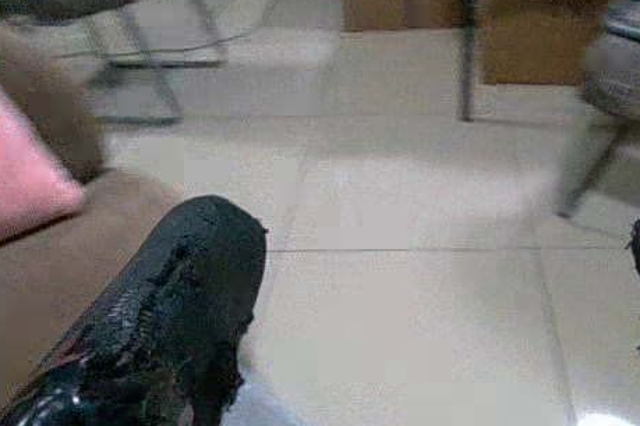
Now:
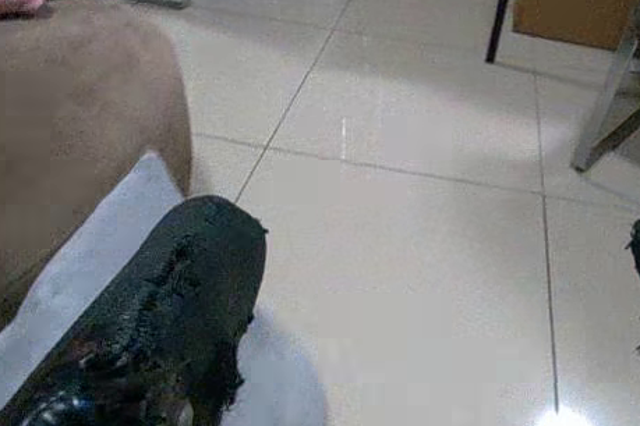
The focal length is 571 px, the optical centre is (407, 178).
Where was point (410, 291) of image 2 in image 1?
[434, 367]
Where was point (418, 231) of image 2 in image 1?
[431, 307]
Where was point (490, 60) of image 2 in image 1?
[465, 119]
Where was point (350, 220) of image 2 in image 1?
[369, 308]
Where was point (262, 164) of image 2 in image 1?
[280, 268]
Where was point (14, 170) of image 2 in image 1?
hidden
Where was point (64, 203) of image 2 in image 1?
hidden
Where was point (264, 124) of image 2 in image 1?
[273, 227]
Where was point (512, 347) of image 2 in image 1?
[533, 403]
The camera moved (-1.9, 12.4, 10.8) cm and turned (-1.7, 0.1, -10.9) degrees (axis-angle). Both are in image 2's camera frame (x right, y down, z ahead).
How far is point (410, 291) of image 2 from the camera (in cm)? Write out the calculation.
Same point in image 1: (434, 367)
Lens distortion: small
Without the rotation = (434, 367) rotated by (1.7, -0.1, 10.9) degrees = (398, 350)
Disparity in y = 350 - 291 = 59 px
Pixels from centre = 350 - 178 = 172 px
Depth = (focal length · move down - pixels from centre · move ahead) / disparity = (571 · 12.4 - 172 · 10.8) / 59 = (7080.4 - 1857.6) / 59 = 5222.8 / 59 = 88.5 cm
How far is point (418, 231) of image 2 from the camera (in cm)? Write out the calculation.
Same point in image 1: (431, 307)
Lens distortion: small
Without the rotation = (431, 307) rotated by (1.7, -0.1, 10.9) degrees = (407, 291)
Disparity in y = 291 - 231 = 60 px
Pixels from centre = 291 - 178 = 113 px
Depth = (focal length · move down - pixels from centre · move ahead) / disparity = (571 · 12.4 - 113 · 10.8) / 60 = (7080.4 - 1220.4) / 60 = 5860 / 60 = 97.7 cm
